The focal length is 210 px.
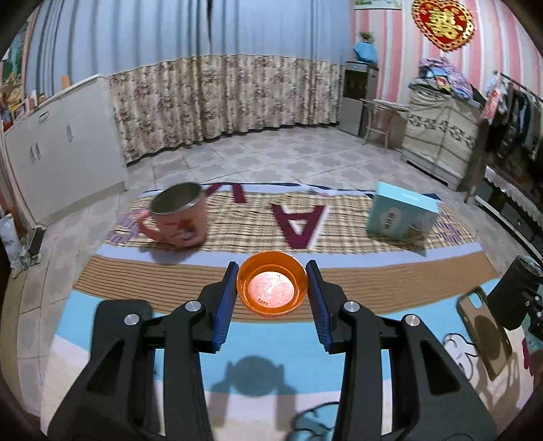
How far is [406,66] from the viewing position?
165.5 centimetres

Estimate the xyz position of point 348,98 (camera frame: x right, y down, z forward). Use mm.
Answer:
(1025, -1558, 2351)

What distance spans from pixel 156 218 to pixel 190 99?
2.008 metres

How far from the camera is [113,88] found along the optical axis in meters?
1.208

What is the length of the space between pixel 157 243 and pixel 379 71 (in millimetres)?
3060

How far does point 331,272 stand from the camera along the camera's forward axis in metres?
0.246

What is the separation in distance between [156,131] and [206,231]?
2.004 m

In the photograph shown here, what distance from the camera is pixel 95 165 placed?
43.00 inches

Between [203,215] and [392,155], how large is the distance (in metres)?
2.376

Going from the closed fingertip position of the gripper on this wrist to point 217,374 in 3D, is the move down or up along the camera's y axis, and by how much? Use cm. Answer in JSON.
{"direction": "down", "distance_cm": 11.0}

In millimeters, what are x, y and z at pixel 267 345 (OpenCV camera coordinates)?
(-4, 125, 174)

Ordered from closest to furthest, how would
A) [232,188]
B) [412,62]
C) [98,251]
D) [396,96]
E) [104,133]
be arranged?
[98,251] < [232,188] < [104,133] < [412,62] < [396,96]

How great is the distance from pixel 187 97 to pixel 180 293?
81.60 inches

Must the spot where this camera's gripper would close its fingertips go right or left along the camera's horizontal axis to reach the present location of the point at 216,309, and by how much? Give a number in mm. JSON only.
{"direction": "left", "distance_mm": 21}

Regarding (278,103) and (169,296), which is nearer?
(169,296)

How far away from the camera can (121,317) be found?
0.163m

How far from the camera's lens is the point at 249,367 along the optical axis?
15.5 cm

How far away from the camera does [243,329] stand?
0.187 m

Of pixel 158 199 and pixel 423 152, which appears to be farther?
pixel 423 152

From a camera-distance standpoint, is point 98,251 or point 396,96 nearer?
point 98,251

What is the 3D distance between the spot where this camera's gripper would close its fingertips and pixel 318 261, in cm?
14.6

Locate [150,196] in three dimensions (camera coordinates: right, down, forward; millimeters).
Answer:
(-248, -39, 381)

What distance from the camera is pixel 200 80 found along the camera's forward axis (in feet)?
5.450

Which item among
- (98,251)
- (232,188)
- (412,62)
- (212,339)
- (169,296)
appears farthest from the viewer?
(412,62)

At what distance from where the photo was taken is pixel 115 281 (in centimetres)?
21.4

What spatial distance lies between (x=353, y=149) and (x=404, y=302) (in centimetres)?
213.4

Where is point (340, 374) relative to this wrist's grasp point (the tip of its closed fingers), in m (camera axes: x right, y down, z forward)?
(0.065, 0.113, 0.016)
